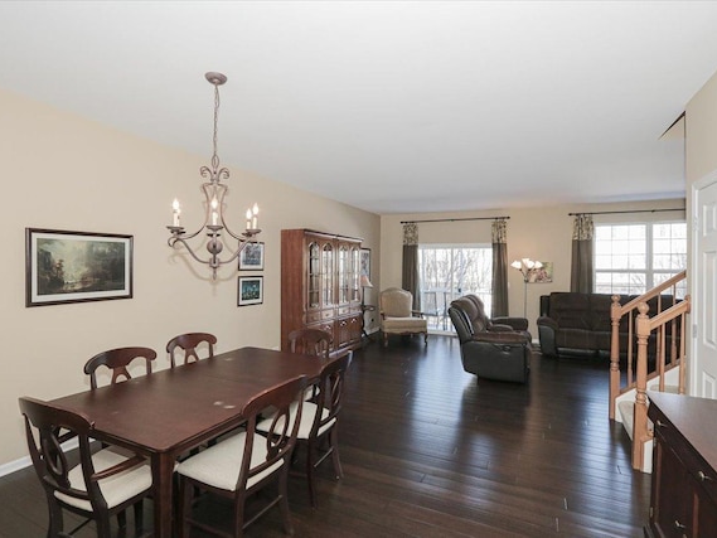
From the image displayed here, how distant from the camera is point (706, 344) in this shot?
7.97 feet

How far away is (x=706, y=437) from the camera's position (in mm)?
1464

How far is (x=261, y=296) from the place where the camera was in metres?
5.08

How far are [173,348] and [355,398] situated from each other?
212cm

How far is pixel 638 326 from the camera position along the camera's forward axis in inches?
114

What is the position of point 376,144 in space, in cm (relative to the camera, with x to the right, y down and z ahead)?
(17, -122, 373)

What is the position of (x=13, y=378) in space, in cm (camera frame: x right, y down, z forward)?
(-248, 79, 273)

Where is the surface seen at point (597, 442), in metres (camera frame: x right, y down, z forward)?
(2.07, 1.50, 3.28)

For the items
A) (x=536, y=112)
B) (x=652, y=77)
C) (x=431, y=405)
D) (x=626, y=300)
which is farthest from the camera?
(x=626, y=300)

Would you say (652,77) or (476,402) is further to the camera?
(476,402)

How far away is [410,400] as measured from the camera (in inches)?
170

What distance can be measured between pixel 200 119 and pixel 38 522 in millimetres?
2931

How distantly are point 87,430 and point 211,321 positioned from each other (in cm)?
281

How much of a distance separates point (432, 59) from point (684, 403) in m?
2.21

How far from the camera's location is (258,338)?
5.05 meters

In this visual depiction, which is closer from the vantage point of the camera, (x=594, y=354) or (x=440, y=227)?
(x=594, y=354)

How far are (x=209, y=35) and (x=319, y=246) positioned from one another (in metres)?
3.89

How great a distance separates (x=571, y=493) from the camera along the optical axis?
2561 millimetres

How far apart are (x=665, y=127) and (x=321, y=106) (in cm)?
291

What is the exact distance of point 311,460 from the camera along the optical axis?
8.04 ft

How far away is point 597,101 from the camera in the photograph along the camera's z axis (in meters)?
2.74

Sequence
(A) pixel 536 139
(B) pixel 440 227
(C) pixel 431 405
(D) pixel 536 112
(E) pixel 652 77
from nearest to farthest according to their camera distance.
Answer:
(E) pixel 652 77, (D) pixel 536 112, (A) pixel 536 139, (C) pixel 431 405, (B) pixel 440 227
